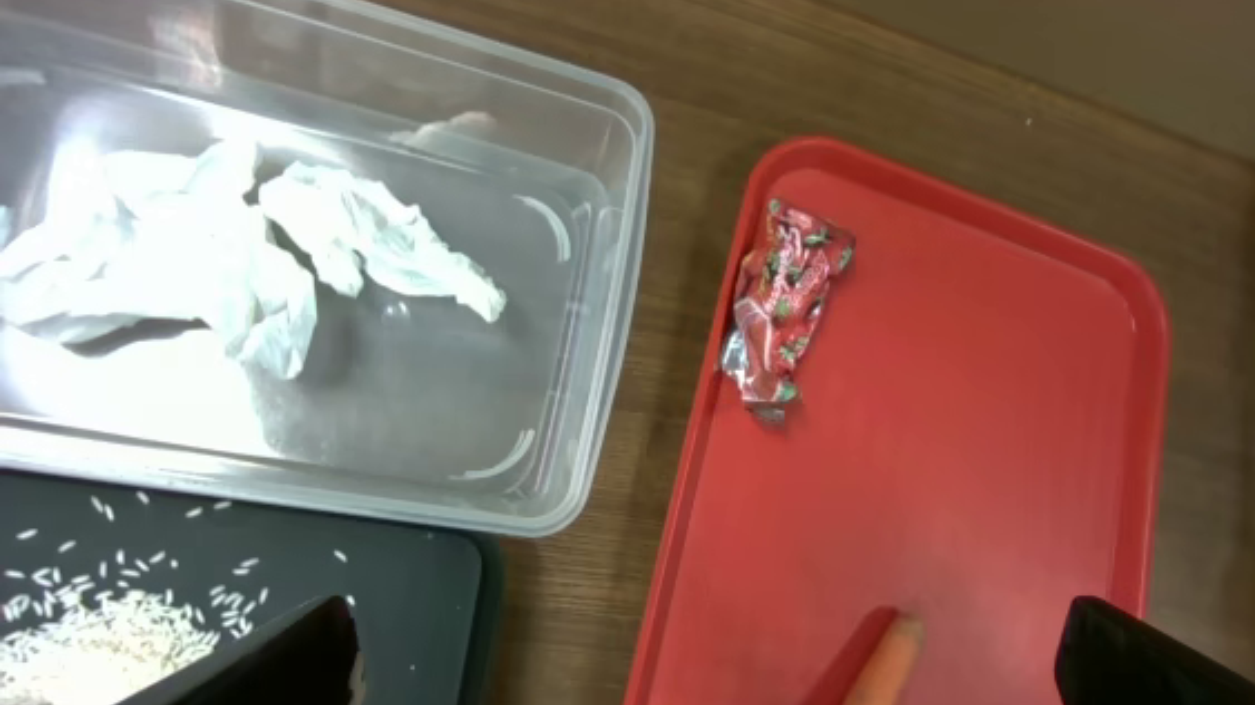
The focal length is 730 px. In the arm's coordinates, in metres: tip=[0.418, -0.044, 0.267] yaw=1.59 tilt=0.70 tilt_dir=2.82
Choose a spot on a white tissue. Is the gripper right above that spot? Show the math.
White tissue: pixel (353, 228)
Going straight down, the gripper lands at: (558, 548)
Offset right in the picture ≈ -0.100 m
Offset up in the picture ≈ 0.139 m
Picture right, in the arm's axes = (cos(yaw), sin(yaw)) = (cos(1.59), sin(1.59)) = (-0.019, 1.000)
Picture up, in the arm's axes = (-sin(yaw), cos(yaw)) = (-1.000, -0.019)
Move = offset right * picture right + offset up * picture up = -0.100 * (-0.019, 1.000) + 0.139 * (-1.000, -0.019) = (-0.137, -0.103) m
Target = tip + move = (0.418, -0.044) + (-0.137, -0.103) = (0.281, -0.147) m
Distance to move = sqrt((-0.137)^2 + (-0.103)^2) = 0.171 m
Lined up (within 0.02 m)? 0.171 >= 0.02, so no
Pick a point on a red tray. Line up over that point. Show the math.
Red tray: pixel (944, 498)
Going straight down, the gripper lands at: (558, 548)
Offset right in the picture ≈ 0.219 m
Offset up in the picture ≈ 0.029 m
Picture right, in the arm's axes = (cos(yaw), sin(yaw)) = (cos(1.59), sin(1.59)) = (-0.019, 1.000)
Picture up, in the arm's axes = (-sin(yaw), cos(yaw)) = (-1.000, -0.019)
Move = offset right * picture right + offset up * picture up = 0.219 * (-0.019, 1.000) + 0.029 * (-1.000, -0.019) = (-0.033, 0.218) m
Target = tip + move = (0.418, -0.044) + (-0.033, 0.218) = (0.385, 0.174) m
Distance to move = sqrt((-0.033)^2 + 0.218^2) = 0.220 m
Lined up to begin with (within 0.02 m)? 0.220 >= 0.02, so no
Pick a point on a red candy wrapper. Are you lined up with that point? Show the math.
Red candy wrapper: pixel (790, 266)
Going straight down, the gripper lands at: (558, 548)
Offset right in the picture ≈ 0.116 m
Offset up in the picture ≈ 0.153 m
Picture right, in the arm's axes = (cos(yaw), sin(yaw)) = (cos(1.59), sin(1.59)) = (-0.019, 1.000)
Picture up, in the arm's axes = (-sin(yaw), cos(yaw)) = (-1.000, -0.019)
Move = offset right * picture right + offset up * picture up = 0.116 * (-0.019, 1.000) + 0.153 * (-1.000, -0.019) = (-0.155, 0.113) m
Target = tip + move = (0.418, -0.044) + (-0.155, 0.113) = (0.263, 0.069) m
Distance to move = sqrt((-0.155)^2 + 0.113^2) = 0.192 m
Lined up (within 0.02 m)? 0.192 >= 0.02, so no
